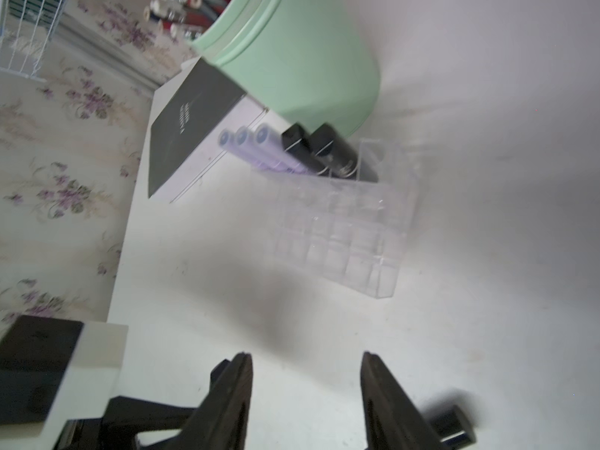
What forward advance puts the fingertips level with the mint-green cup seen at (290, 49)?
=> 0.147m
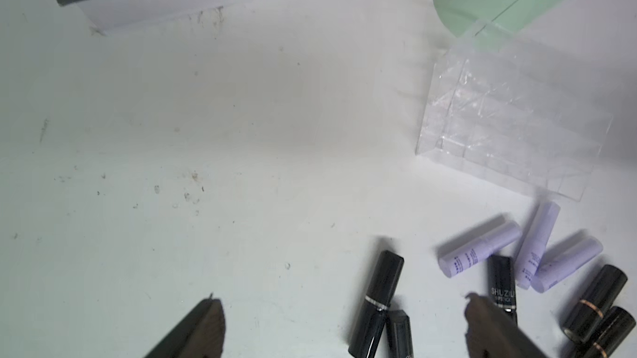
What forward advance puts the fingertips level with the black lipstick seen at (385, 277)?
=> 0.108m
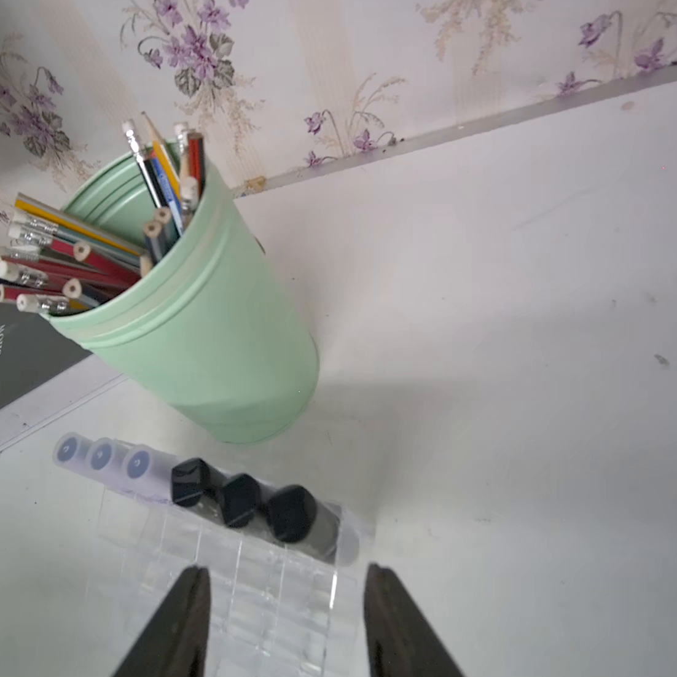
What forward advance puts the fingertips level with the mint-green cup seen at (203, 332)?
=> 0.118m
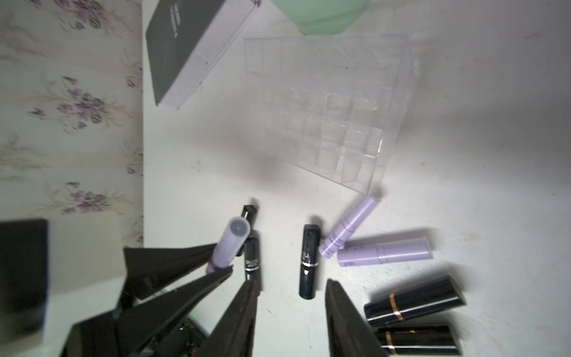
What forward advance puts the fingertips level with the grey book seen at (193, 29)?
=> 0.302m
